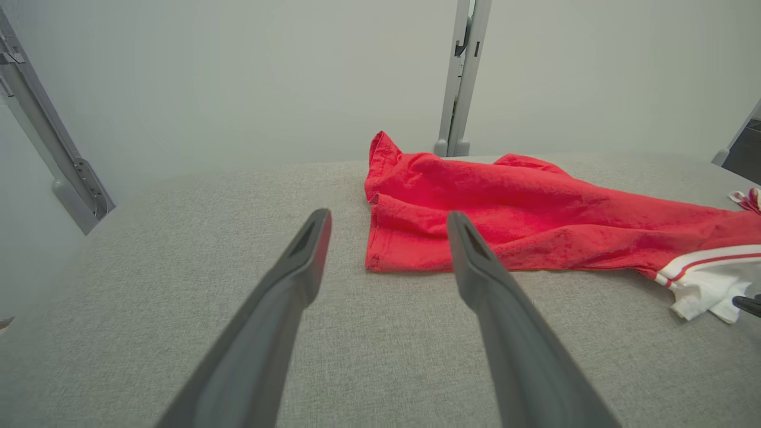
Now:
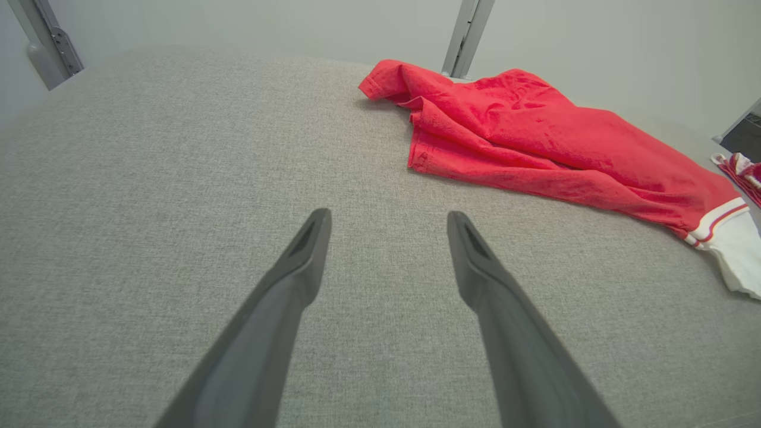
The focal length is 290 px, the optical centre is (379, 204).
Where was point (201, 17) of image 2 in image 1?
[211, 130]
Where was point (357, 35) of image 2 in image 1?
[354, 123]
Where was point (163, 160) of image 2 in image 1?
[195, 327]
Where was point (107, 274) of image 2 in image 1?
out of view
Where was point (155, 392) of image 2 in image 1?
out of view
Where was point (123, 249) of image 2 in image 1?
out of view
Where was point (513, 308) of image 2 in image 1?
on the gripper
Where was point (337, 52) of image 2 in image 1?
[339, 139]
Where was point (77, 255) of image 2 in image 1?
out of view
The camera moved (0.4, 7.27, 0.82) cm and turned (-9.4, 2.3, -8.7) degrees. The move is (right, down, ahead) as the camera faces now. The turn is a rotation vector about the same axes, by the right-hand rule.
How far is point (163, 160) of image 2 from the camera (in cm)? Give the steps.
In image 1: (195, 327)
Lens distortion: small
With the camera's turn undone = (195, 327) rotated by (9.4, -2.3, 8.7) degrees = (175, 248)
Disparity in y = 248 − 160 = 88 px
Pixels from centre = 248 − 204 = 44 px
Depth = (focal length × move down − pixels from centre × move ahead) / disparity = (290 × 7.27 − 44 × 0.82) / 88 = (2108.3 − 36.08) / 88 = 2072.22 / 88 = 23.5 cm
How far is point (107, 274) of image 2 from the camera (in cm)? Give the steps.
In image 1: out of view, so can't triangulate
Depth by eye ≈ 16.8 cm
